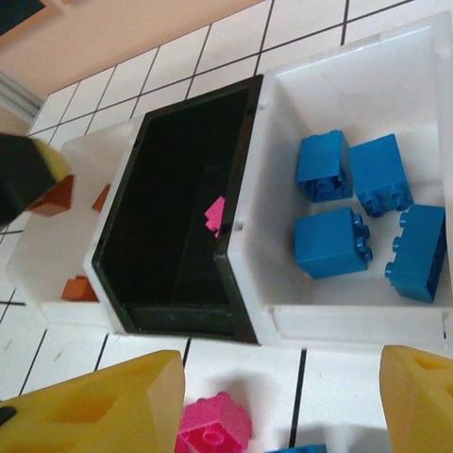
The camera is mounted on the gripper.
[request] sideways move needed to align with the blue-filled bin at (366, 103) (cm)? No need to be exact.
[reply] That's 6 cm to the right.
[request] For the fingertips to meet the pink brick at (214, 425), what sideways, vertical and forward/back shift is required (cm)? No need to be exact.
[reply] Approximately 4 cm to the left, 13 cm down and 8 cm forward.
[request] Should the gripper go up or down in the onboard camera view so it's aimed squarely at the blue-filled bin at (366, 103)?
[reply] Go up.
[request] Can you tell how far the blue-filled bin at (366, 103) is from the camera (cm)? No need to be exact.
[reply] 26 cm.
